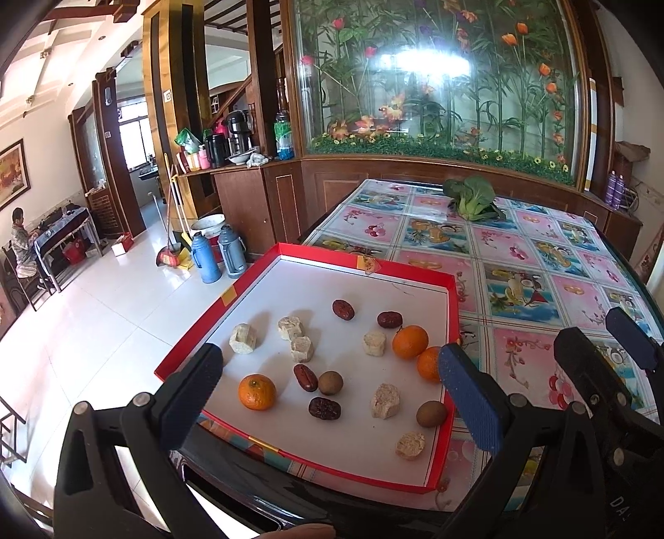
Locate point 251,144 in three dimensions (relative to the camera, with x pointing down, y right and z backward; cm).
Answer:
(-86.2, -51.9, -149.6)

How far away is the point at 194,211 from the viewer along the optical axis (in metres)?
1.784

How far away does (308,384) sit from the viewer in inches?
7.80

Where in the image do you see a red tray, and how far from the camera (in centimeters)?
[318,253], 35.5 centimeters

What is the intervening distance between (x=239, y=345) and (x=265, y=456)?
107 millimetres

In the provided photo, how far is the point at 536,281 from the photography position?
30.4 cm

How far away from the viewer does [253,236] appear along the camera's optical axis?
1.638 m

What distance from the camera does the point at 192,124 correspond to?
1.532 m

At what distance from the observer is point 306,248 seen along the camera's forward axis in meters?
0.359

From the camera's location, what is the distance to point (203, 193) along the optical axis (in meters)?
1.807

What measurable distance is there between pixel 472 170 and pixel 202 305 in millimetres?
1724

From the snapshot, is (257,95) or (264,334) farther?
(257,95)

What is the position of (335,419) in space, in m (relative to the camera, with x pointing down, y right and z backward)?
(0.115, 0.005, -0.179)

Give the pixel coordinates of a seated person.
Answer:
[20,244]

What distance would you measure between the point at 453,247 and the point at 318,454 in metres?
0.376

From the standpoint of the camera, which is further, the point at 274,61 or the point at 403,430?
the point at 274,61

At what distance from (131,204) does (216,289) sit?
7.424 ft

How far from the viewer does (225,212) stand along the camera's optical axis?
5.296 ft

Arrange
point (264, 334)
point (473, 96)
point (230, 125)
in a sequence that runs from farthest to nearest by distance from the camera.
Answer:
point (230, 125) → point (473, 96) → point (264, 334)

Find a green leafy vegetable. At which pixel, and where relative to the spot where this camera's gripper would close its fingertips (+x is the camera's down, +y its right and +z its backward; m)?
[472,196], offset (-0.198, 0.304, -0.333)
